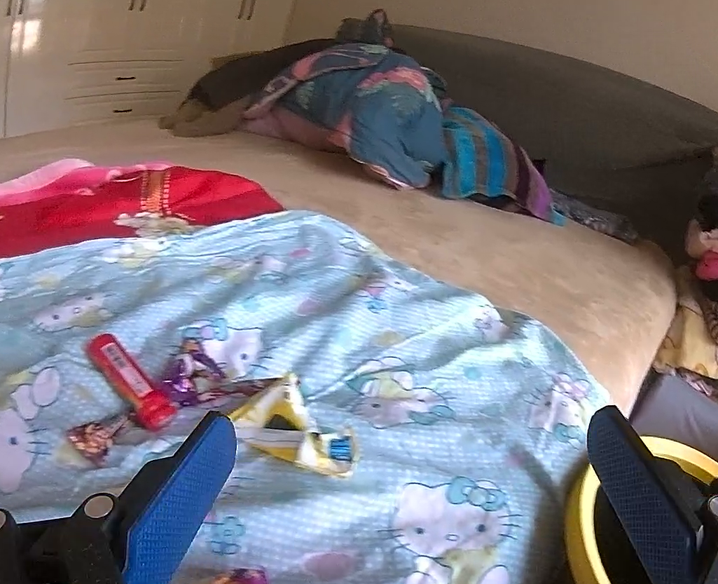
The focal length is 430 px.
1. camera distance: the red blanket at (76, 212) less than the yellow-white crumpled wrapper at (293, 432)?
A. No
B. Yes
A
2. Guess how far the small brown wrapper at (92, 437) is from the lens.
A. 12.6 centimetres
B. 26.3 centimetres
B
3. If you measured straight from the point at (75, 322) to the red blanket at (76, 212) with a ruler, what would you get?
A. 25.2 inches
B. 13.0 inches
B
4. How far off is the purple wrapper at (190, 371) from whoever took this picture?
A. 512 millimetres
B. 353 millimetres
B
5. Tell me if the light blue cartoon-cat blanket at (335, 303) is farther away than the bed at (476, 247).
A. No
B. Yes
A
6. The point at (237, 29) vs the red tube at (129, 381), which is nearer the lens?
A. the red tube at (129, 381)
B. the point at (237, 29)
A
